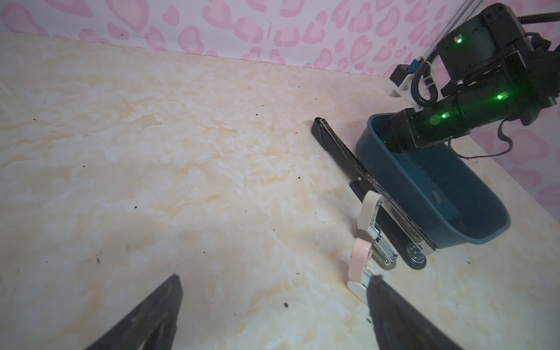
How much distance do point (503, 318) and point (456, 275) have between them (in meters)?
0.071

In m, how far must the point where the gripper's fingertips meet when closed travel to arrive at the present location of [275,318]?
0.151

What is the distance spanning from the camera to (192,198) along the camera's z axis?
264 mm

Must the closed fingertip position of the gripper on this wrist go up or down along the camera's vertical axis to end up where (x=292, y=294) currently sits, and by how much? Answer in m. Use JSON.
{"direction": "down", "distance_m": 0.081}

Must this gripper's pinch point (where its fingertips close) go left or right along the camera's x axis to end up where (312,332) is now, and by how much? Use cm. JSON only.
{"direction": "right", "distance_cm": 4.4}

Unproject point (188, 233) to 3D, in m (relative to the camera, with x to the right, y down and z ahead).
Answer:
(-0.102, 0.068, 0.238)

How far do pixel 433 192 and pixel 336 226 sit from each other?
0.248 meters

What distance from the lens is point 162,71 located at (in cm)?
39.7

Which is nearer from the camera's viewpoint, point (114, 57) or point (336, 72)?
point (114, 57)

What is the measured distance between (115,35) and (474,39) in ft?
2.070

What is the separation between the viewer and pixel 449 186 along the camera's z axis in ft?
1.298

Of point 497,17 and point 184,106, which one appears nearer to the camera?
point 497,17

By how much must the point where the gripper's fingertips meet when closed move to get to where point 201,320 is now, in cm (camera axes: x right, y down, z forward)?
(-7.0, 8.6, 10.2)

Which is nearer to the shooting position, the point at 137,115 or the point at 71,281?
the point at 71,281

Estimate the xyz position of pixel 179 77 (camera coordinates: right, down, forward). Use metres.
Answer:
(-0.191, -0.184, 0.400)

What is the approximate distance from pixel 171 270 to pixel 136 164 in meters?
0.149

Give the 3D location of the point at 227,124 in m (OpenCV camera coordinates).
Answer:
(-0.083, -0.084, 0.358)

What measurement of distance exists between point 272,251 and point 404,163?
35.1 centimetres

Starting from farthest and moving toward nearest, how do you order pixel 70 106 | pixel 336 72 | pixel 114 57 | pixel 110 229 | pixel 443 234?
pixel 336 72 → pixel 114 57 → pixel 70 106 → pixel 443 234 → pixel 110 229

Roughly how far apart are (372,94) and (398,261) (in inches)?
18.38

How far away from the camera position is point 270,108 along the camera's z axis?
1.367ft

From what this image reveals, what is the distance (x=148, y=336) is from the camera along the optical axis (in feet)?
0.235

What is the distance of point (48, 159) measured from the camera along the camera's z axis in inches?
9.67

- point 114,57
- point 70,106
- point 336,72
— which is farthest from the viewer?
point 336,72

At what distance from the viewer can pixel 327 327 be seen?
0.219 metres

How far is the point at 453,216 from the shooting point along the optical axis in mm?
368

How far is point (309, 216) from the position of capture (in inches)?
11.53
